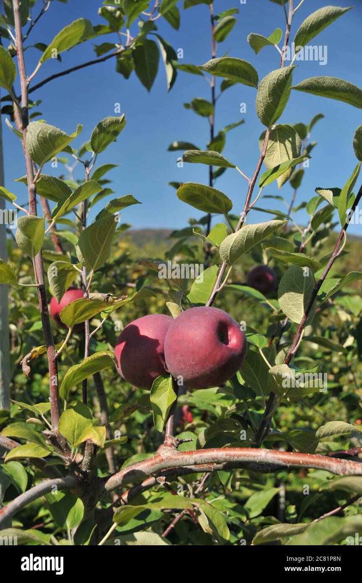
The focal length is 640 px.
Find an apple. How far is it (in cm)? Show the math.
Location: (204, 347)
Endpoints: (170, 373), (236, 321)
Apparent size = √((236 − 170)² + (373 − 321)²) = 84 px
True size ≈ 8.1 cm
Distance = focal length × true size / apparent size = 640 × 8.1 / 84 = 61.7 cm
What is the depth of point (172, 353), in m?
0.614
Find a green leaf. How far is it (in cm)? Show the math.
Location: (246, 239)
Endpoints: (220, 255), (285, 221)
Apparent size = √((285 − 220)² + (255 − 221)²) = 73 px
True size ≈ 7.2 cm
Distance = focal length × true size / apparent size = 640 × 7.2 / 73 = 63.1 cm
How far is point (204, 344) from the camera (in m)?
0.604
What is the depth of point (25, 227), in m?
0.588
